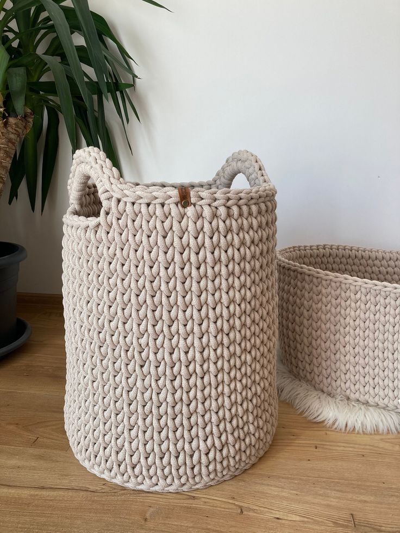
Query: Tell me how far into the scene the green palm leaf at (49, 151) sits, measured from the camera. Roughly is fine.
Result: 175 centimeters
Query: Need the knitted basket at (168, 324)'s length. Roughly is fine.
Result: 48 centimeters
Query: How wide does the green palm leaf at (49, 151) measure? Roughly is fine.
Result: 3 centimeters
Query: Tell me if the knitted basket at (168, 324) would slide into a 20 centimeters opening without touching the sides. (yes/no)
Result: no
